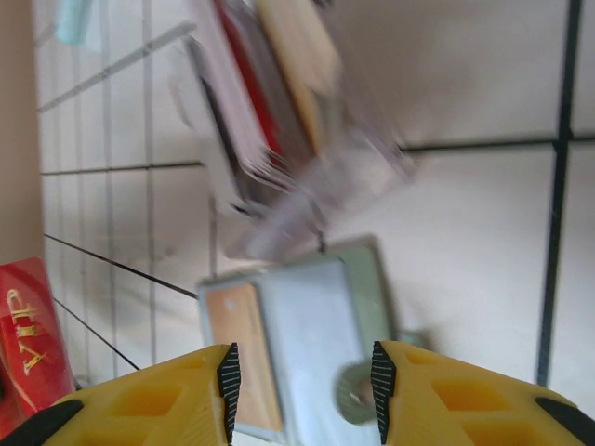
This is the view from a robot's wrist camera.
Since the red card seen at x=28, y=339 won't move, the card holder seen at x=297, y=325 must go to the left in the image to meet it.
Relative to the card holder seen at x=297, y=325, the red card seen at x=28, y=339 in camera depth is closer.
